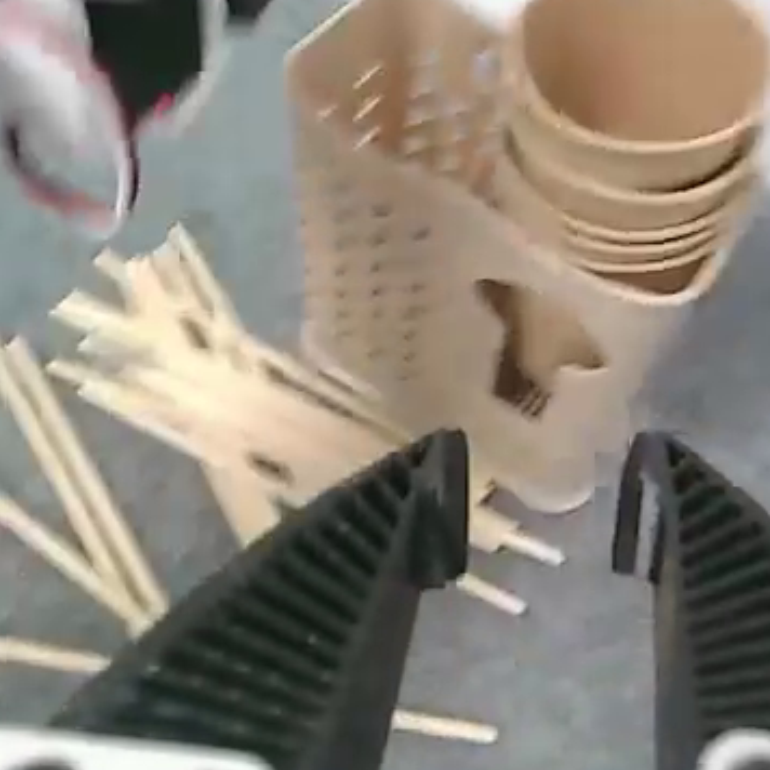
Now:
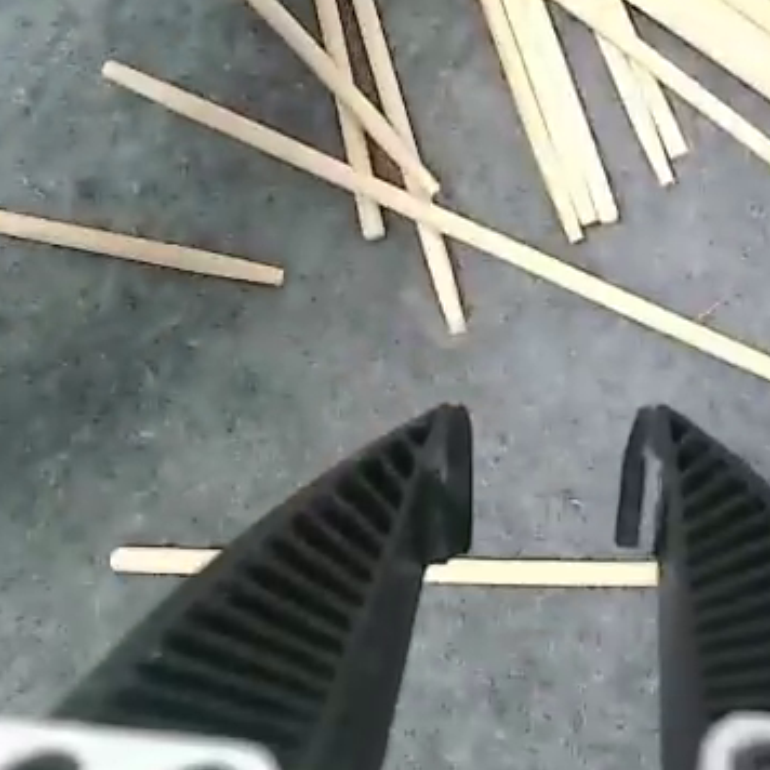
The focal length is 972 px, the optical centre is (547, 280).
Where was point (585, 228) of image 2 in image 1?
hidden
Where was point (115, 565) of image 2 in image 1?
out of view
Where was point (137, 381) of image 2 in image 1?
out of view
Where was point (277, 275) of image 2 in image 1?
hidden
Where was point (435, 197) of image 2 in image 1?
hidden
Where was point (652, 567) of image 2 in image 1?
out of view
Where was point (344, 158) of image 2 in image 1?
hidden
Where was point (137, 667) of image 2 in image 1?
on the gripper
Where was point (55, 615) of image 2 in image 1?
out of view
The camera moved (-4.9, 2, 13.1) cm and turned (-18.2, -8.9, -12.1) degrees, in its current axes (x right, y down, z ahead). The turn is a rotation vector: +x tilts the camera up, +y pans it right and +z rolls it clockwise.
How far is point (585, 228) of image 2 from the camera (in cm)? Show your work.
Same point in image 1: hidden, so can't triangulate
Estimated depth ~ 25.7 cm
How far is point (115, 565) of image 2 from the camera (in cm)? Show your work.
Same point in image 1: out of view, so can't triangulate
Estimated depth ~ 22.3 cm
